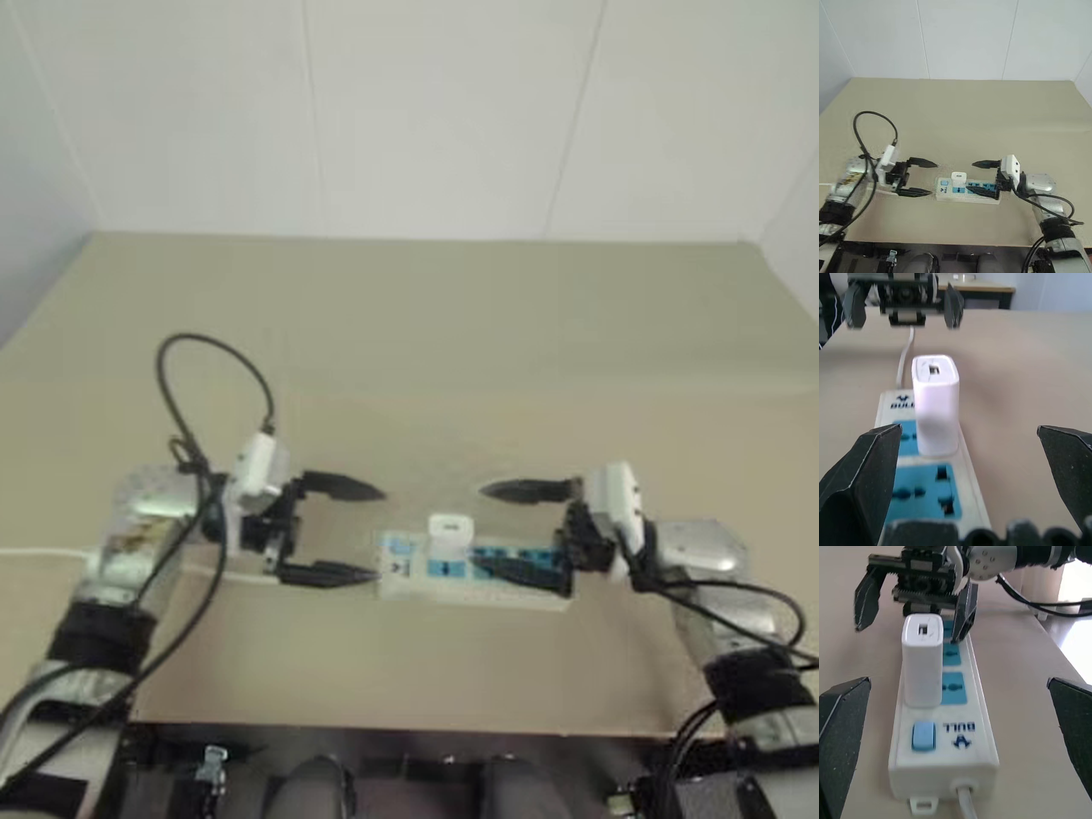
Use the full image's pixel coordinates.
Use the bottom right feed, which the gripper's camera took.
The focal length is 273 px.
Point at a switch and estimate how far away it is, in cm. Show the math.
Position in the image: (923, 735)
Opposite edges: (912, 736), (935, 736)
Apparent span = 935 - 912 = 23 px
True span ≈ 1.3 cm
Distance = focal length · true span / apparent span = 273 · 1.3 / 23 = 15.4 cm
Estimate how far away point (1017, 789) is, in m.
0.160
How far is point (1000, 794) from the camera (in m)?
0.158
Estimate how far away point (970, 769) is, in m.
0.141
